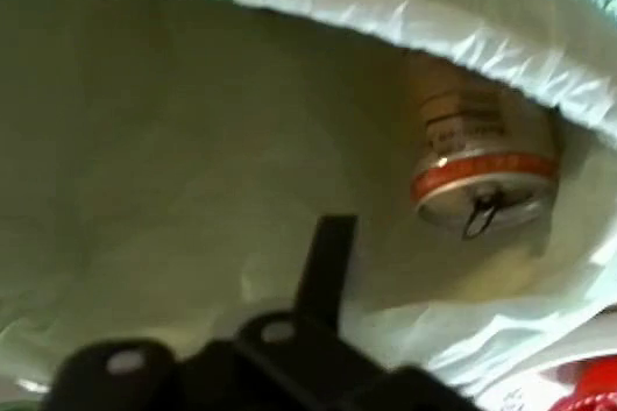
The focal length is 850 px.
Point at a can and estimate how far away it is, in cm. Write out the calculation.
Location: (488, 162)
Opposite edges: (422, 146), (554, 142)
Size in the image = √((554 − 422)² + (146 − 142)²) = 132 px
True size ≈ 4.7 cm
Distance = focal length × true size ÷ size in the image = 850 × 4.7 ÷ 132 = 30.3 cm
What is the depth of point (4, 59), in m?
0.340
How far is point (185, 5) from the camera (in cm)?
41.2
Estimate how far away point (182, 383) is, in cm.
11.1
